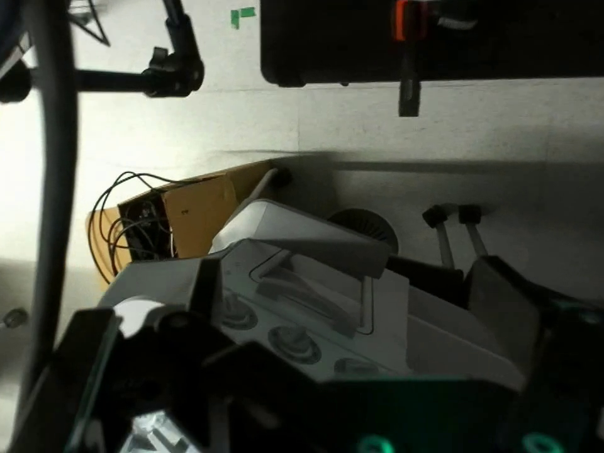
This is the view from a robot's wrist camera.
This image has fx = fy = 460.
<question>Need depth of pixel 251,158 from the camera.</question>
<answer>1.372 m.</answer>
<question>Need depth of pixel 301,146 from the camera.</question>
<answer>1.323 m.</answer>
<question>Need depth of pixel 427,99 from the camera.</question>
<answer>1.212 m.</answer>
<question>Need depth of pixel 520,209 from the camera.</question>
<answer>1.216 m.</answer>
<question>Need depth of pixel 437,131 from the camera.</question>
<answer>1.224 m.</answer>
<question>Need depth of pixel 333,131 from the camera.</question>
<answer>1.291 m.</answer>
